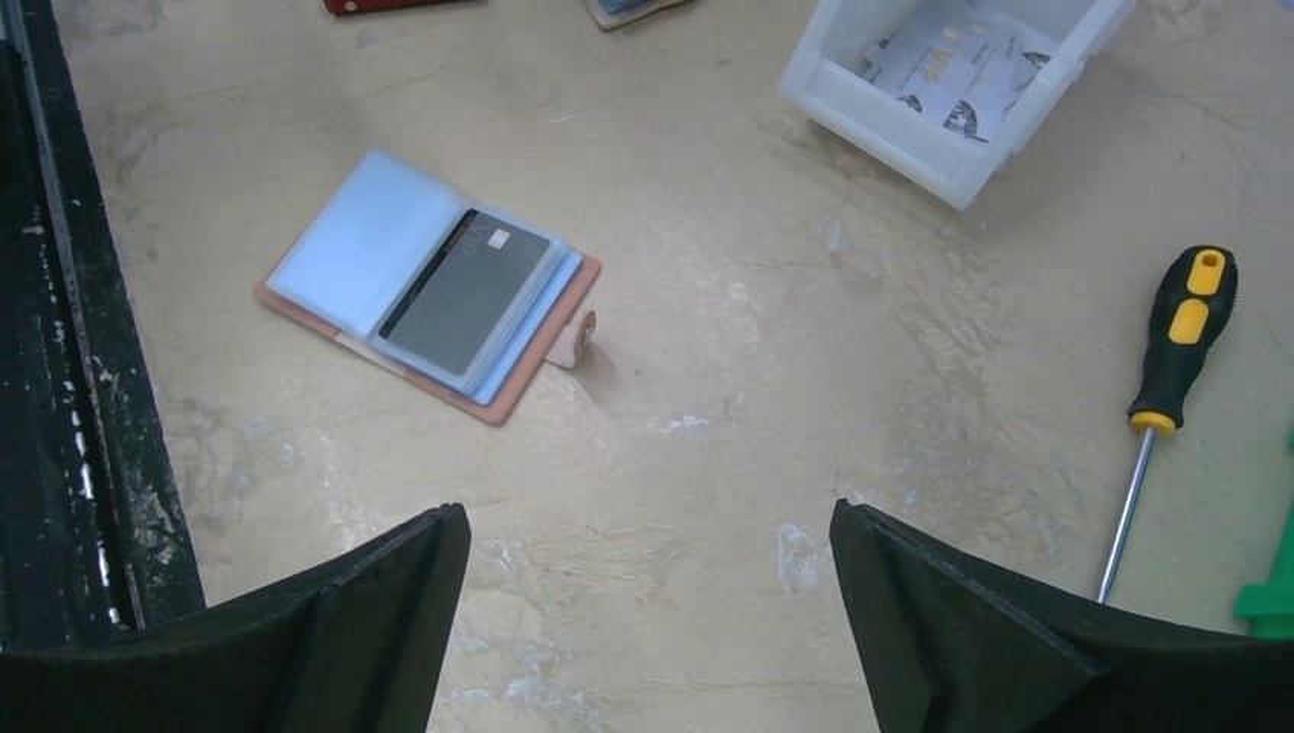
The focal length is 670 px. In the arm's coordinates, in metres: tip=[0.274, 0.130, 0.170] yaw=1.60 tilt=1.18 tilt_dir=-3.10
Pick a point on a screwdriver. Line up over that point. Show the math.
Screwdriver: pixel (1201, 278)
Where the gripper would land: (662, 612)
Error right in the image ≈ 0.260 m
Error up in the image ≈ 0.141 m
Image right, in the arm's axes = (cos(yaw), sin(yaw)) = (cos(1.60), sin(1.60)) = (-0.029, 1.000)
Image up, in the arm's axes = (-sin(yaw), cos(yaw)) = (-1.000, -0.029)
Move = error right × image right + error up × image up = 0.260 × (-0.029, 1.000) + 0.141 × (-1.000, -0.029) = (-0.149, 0.256) m
New position = tip + move = (0.274, 0.130) + (-0.149, 0.256) = (0.125, 0.386) m
Distance to move = √((-0.149)² + 0.256²) = 0.296 m
Lined up before moving (within 0.02 m)? 0.296 ≥ 0.02, so no
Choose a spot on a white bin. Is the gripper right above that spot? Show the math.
White bin: pixel (945, 161)
Where the gripper would land: (662, 612)
Error right in the image ≈ 0.146 m
Error up in the image ≈ 0.207 m
Image right, in the arm's axes = (cos(yaw), sin(yaw)) = (cos(1.60), sin(1.60)) = (-0.029, 1.000)
Image up, in the arm's axes = (-sin(yaw), cos(yaw)) = (-1.000, -0.029)
Move = error right × image right + error up × image up = 0.146 × (-0.029, 1.000) + 0.207 × (-1.000, -0.029) = (-0.211, 0.140) m
New position = tip + move = (0.274, 0.130) + (-0.211, 0.140) = (0.063, 0.270) m
Distance to move = √((-0.211)² + 0.140²) = 0.253 m
Lined up (within 0.02 m)? 0.253 ≥ 0.02, so no
